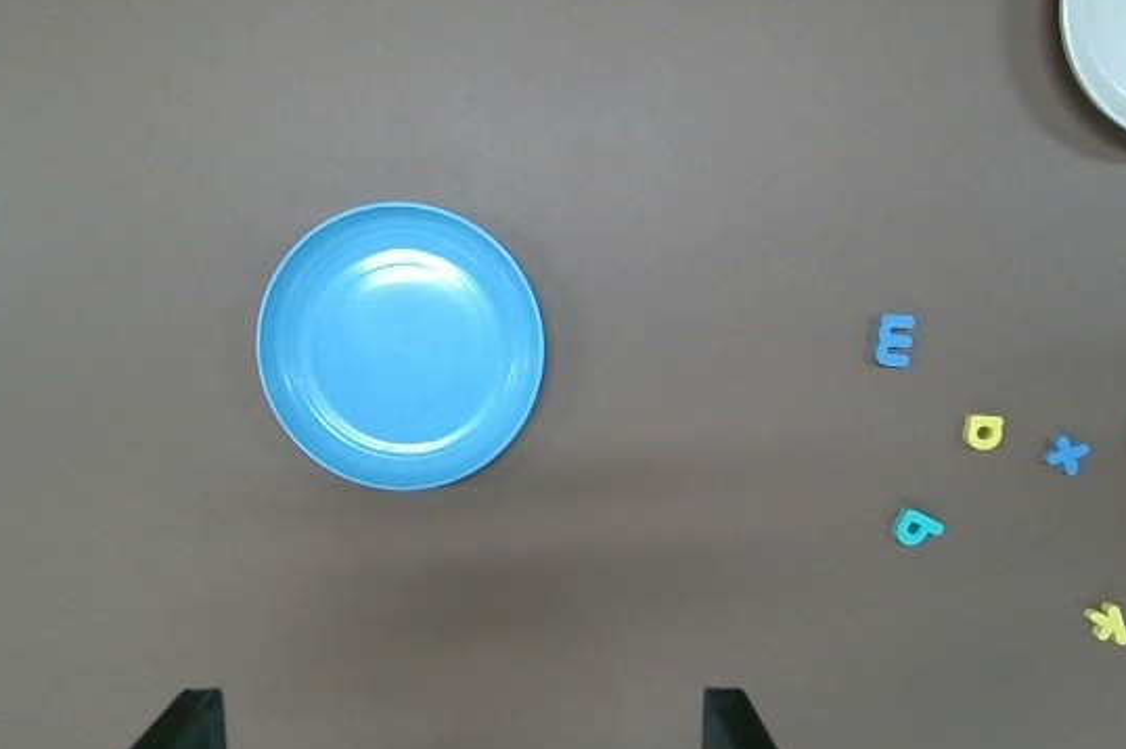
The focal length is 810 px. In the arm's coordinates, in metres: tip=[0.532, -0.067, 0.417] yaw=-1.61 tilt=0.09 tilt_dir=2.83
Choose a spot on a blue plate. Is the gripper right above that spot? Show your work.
Blue plate: pixel (400, 327)
Where the gripper would land: (515, 390)
Gap right in the image ~ -0.080 m
Gap up in the image ~ 0.044 m
Image right, in the arm's axes = (cos(yaw), sin(yaw)) = (cos(-1.61), sin(-1.61)) = (-0.039, -0.999)
Image up, in the arm's axes = (-sin(yaw), cos(yaw)) = (0.999, -0.039)
Move = gap right * image right + gap up * image up = -0.080 * (-0.039, -0.999) + 0.044 * (0.999, -0.039) = (0.047, 0.078) m
New position = tip + move = (0.532, -0.067) + (0.047, 0.078) = (0.579, 0.011) m
Length of the move = sqrt(0.047**2 + 0.078**2) = 0.091 m
Lined up (within 0.02 m)? 0.091 >= 0.02, so no
